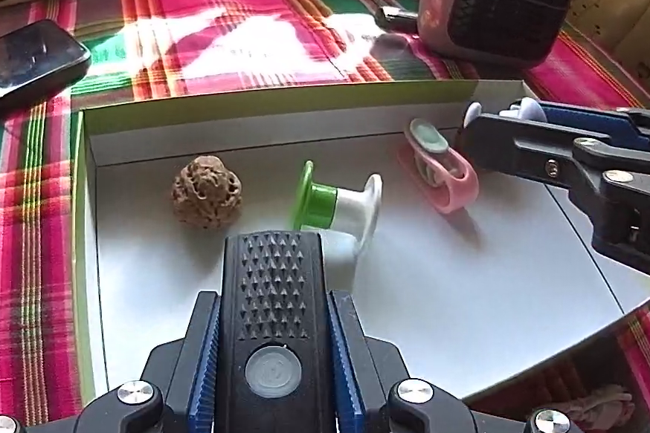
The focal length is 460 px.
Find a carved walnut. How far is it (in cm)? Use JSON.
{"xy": [205, 194], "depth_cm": 17.1}
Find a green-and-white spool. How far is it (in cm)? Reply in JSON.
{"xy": [335, 207], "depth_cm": 17.4}
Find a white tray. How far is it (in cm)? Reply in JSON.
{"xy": [458, 315], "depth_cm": 17.5}
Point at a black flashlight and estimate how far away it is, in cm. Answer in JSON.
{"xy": [276, 352], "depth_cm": 10.1}
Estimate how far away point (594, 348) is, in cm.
16.7
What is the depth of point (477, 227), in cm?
20.6
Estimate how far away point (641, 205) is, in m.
0.073
